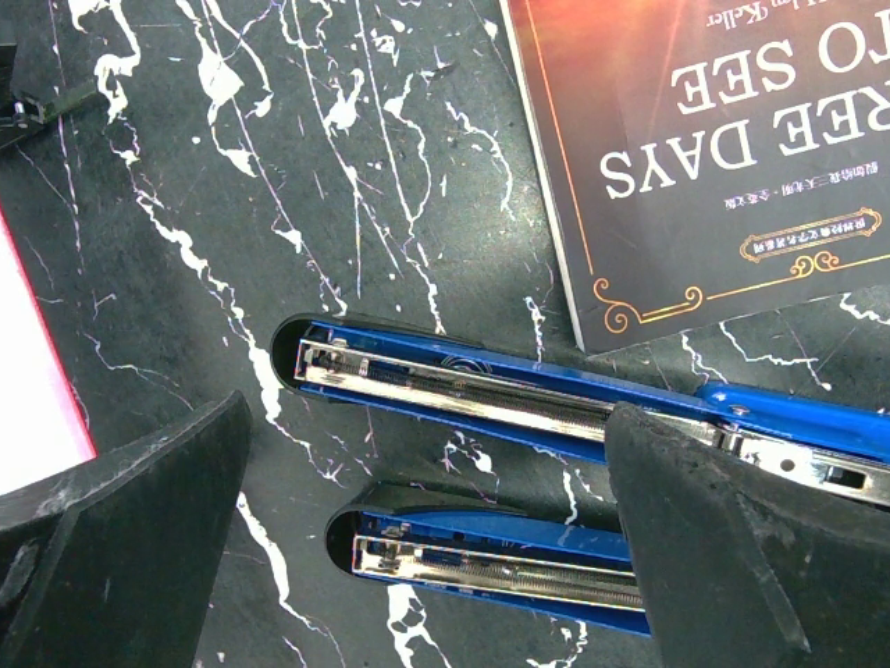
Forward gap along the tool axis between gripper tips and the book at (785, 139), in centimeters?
7.3 centimeters
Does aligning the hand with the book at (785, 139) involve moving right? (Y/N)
Y
